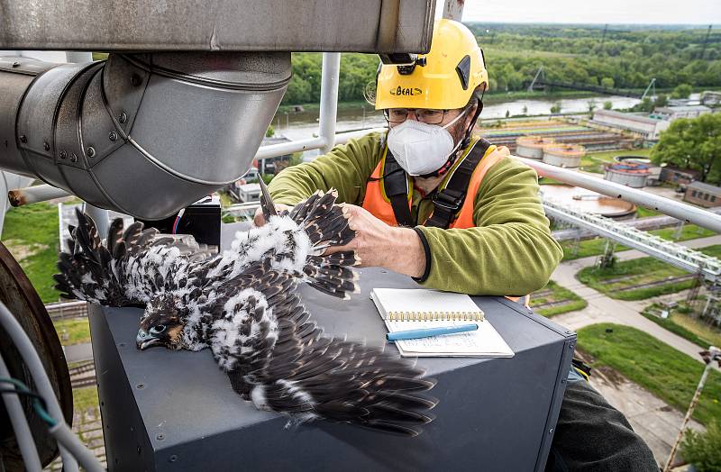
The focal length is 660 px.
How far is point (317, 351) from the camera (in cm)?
88.3
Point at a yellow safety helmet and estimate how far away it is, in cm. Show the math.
Location: (436, 73)
Opposite edges: (376, 105), (479, 49)
Span in pixels = √((479 − 376)² + (105 − 49)²) = 117 px
Physical span ≈ 23.5 cm
Distance from the camera = focal length × physical span / span in pixels = 660 × 23.5 / 117 = 132.6 cm
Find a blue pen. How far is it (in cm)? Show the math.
Location: (430, 331)
Opposite edges: (386, 337), (478, 326)
Span in pixels = √((478 − 386)² + (337 − 326)²) = 93 px
Physical span ≈ 13.3 cm
Distance from the camera = focal length × physical span / span in pixels = 660 × 13.3 / 93 = 94.4 cm
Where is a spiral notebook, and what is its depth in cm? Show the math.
Location: (439, 315)
Opposite edges: (370, 297), (513, 353)
Span in pixels = √((513 − 370)² + (353 − 297)²) = 154 px
Physical span ≈ 23.1 cm
Distance from the camera = focal length × physical span / span in pixels = 660 × 23.1 / 154 = 99.0 cm
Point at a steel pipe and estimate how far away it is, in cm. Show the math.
Location: (329, 99)
Opposite edges: (324, 153), (332, 52)
Span in pixels = √((332 − 324)² + (153 − 52)²) = 101 px
Physical span ≈ 29.5 cm
Distance from the camera = focal length × physical span / span in pixels = 660 × 29.5 / 101 = 192.8 cm
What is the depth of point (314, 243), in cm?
101.3
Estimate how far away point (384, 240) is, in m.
1.070
